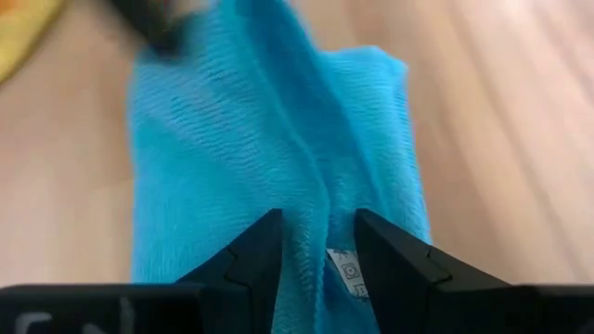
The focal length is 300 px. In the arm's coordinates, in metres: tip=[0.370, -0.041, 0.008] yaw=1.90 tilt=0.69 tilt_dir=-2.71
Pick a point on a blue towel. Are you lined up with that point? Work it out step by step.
Blue towel: at (316, 223)
Where the gripper would land if lowered straight down: (324, 221)
Offset right in the image: about -0.002 m
Offset up in the image: about 0.000 m
Image right, in the arm's axes = (cos(yaw), sin(yaw)) = (cos(1.90), sin(1.90)) = (-0.323, 0.946)
Image up, in the arm's axes = (-sin(yaw), cos(yaw)) = (-0.946, -0.323)
Move = offset right * image right + offset up * image up = -0.002 * (-0.323, 0.946) + 0.000 * (-0.946, -0.323) = (0.001, -0.002) m
Target = tip + move = (0.370, -0.041) + (0.001, -0.002) = (0.371, -0.043) m
Distance to move = sqrt(0.001^2 + (-0.002)^2) = 0.002 m
Lined up (within 0.02 m)? 0.002 < 0.02, so yes
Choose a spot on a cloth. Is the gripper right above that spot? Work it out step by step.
Cloth: at (311, 200)
Where the gripper would land if lowered straight down: (324, 221)
Offset right in the image: about -0.005 m
Offset up in the image: about 0.008 m
Image right, in the arm's axes = (cos(yaw), sin(yaw)) = (cos(1.90), sin(1.90)) = (-0.323, 0.946)
Image up, in the arm's axes = (-sin(yaw), cos(yaw)) = (-0.946, -0.323)
Move = offset right * image right + offset up * image up = -0.005 * (-0.323, 0.946) + 0.008 * (-0.946, -0.323) = (-0.006, -0.007) m
Target = tip + move = (0.370, -0.041) + (-0.006, -0.007) = (0.364, -0.048) m
Distance to move = sqrt((-0.006)^2 + (-0.007)^2) = 0.009 m
Lined up (within 0.02 m)? 0.009 < 0.02, so yes
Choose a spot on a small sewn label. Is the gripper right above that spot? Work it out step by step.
Small sewn label: at (345, 272)
Where the gripper would land if lowered straight down: (324, 221)
Offset right in the image: about 0.008 m
Offset up in the image: about -0.017 m
Image right, in the arm's axes = (cos(yaw), sin(yaw)) = (cos(1.90), sin(1.90)) = (-0.323, 0.946)
Image up, in the arm's axes = (-sin(yaw), cos(yaw)) = (-0.946, -0.323)
Move = offset right * image right + offset up * image up = 0.008 * (-0.323, 0.946) + (-0.017) * (-0.946, -0.323) = (0.013, 0.013) m
Target = tip + move = (0.370, -0.041) + (0.013, 0.013) = (0.383, -0.028) m
Distance to move = sqrt(0.013^2 + 0.013^2) = 0.018 m
Lined up (within 0.02 m)? 0.018 < 0.02, so yes
